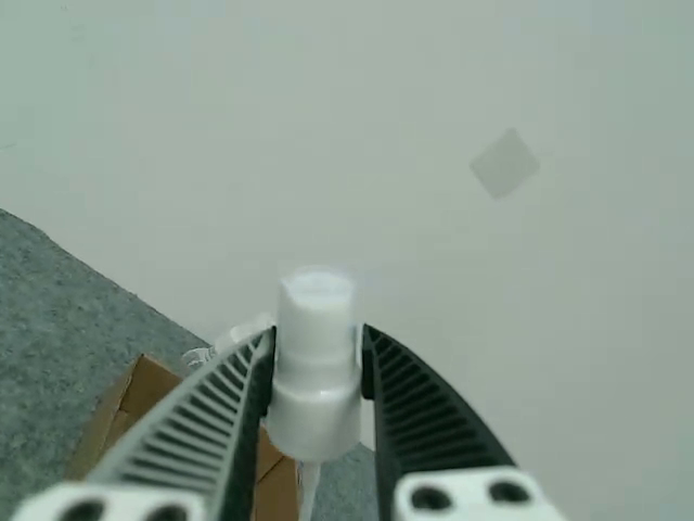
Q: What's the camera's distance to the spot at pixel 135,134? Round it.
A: It's roughly 45 centimeters from the lens.
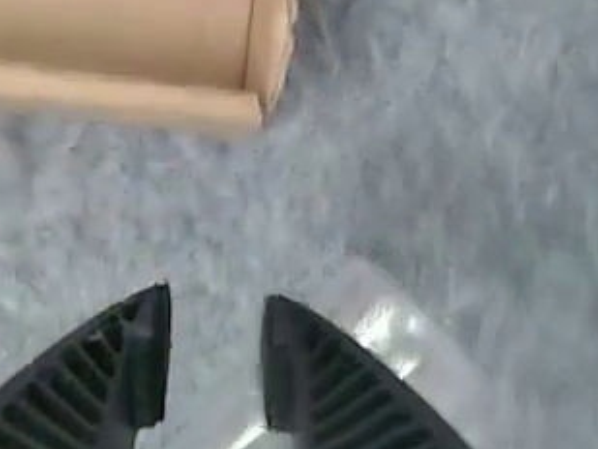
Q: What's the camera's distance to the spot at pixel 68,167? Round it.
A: It's roughly 22 centimeters from the lens.
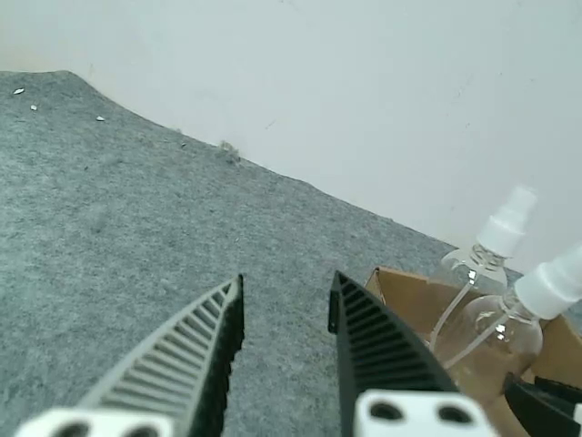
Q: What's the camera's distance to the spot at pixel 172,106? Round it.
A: It's roughly 50 centimeters from the lens.
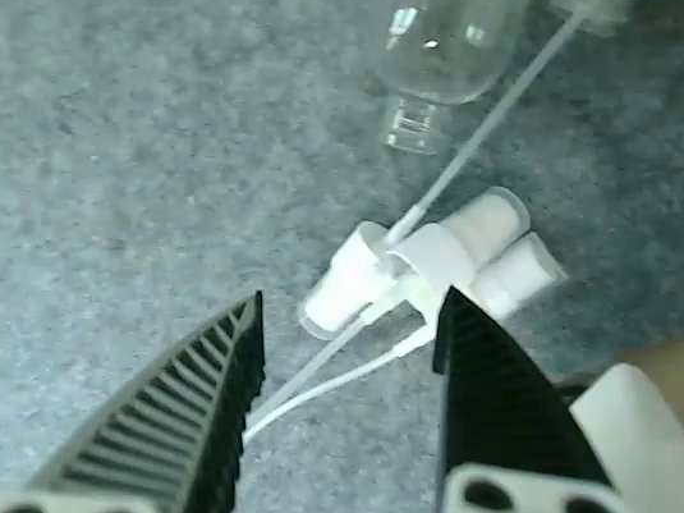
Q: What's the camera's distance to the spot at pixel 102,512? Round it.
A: It's roughly 7 centimeters from the lens.
